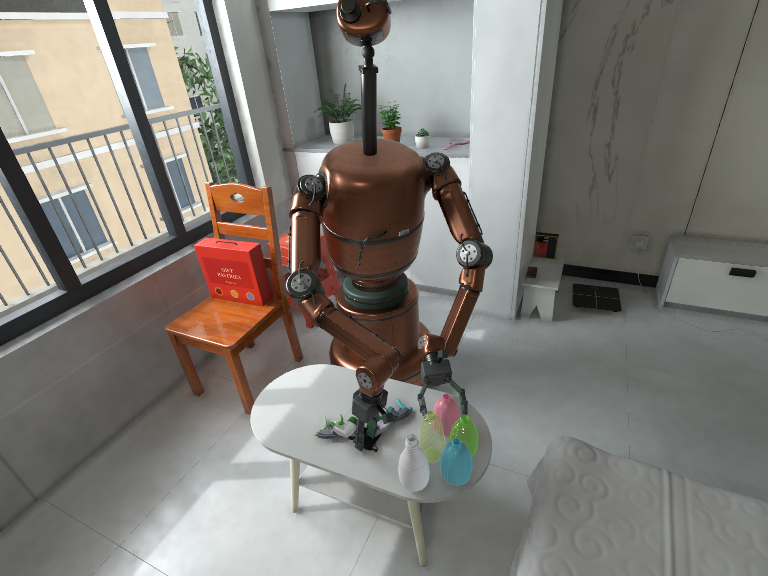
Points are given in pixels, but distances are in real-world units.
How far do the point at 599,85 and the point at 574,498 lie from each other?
2.071m

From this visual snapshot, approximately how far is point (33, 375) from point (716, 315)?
3246 millimetres

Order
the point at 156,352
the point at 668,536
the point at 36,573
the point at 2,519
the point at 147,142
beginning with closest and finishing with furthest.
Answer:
the point at 668,536, the point at 36,573, the point at 2,519, the point at 147,142, the point at 156,352

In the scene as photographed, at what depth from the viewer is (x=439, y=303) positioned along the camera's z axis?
103.87 inches

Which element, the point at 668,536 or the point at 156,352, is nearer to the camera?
the point at 668,536

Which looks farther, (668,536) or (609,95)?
(609,95)

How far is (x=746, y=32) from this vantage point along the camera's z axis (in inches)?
74.60

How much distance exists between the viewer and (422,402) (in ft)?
4.313

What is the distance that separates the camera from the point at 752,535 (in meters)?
1.002

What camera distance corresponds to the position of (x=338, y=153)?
1.511m

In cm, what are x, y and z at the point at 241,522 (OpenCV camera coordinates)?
(-51.4, 84.6, 151.6)

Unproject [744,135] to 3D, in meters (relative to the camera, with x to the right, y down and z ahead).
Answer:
(1.780, -0.753, 2.074)

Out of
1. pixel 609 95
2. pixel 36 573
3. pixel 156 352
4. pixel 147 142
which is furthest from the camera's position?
pixel 609 95

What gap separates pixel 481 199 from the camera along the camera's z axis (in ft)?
7.046

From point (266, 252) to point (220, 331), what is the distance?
3.004ft

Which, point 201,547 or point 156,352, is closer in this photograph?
point 201,547

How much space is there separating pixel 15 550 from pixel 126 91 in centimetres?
180.7

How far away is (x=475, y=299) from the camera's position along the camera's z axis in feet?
4.770

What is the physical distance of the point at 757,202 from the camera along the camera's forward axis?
7.165 ft

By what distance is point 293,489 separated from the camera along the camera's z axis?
57.79 inches

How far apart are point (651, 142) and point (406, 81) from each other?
1.390 m

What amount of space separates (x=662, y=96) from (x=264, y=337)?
8.163ft

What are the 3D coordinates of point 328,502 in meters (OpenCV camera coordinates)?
(-0.206, 0.794, 1.556)
